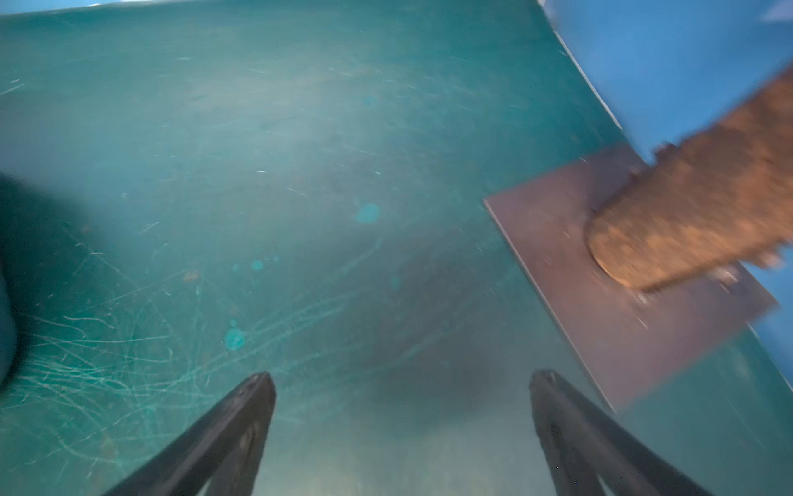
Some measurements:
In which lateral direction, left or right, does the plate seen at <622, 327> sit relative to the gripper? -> Right, I think.
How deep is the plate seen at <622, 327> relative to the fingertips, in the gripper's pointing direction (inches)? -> Something like 3.3 inches.
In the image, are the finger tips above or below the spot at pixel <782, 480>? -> In the image, the finger tips are above the spot at pixel <782, 480>.
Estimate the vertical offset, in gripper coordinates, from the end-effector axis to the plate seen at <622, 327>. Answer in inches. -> You'd move 1.8 inches down.
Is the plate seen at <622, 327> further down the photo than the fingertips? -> No.
